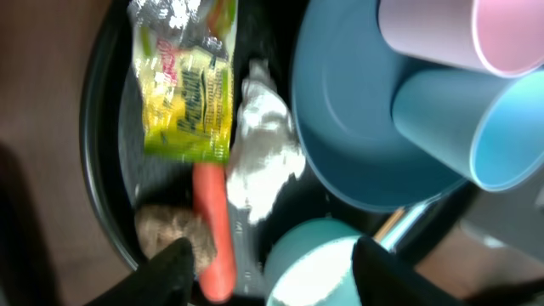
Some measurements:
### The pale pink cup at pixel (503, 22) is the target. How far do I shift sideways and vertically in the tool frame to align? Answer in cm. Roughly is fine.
right 13 cm / up 7 cm

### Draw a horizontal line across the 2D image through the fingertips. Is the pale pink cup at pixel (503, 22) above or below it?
above

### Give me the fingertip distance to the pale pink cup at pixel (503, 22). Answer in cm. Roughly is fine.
18 cm

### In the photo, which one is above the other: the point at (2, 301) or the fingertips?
the fingertips

